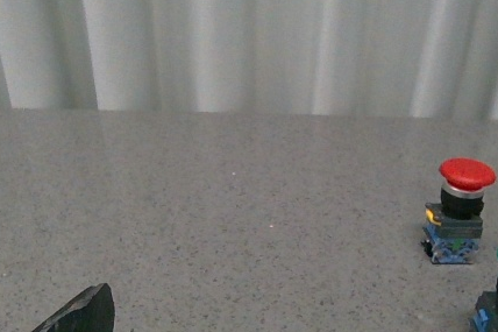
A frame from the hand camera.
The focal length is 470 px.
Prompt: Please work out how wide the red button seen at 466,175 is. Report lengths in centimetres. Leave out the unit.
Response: 3.8

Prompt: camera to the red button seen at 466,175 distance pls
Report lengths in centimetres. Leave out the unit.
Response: 32.6

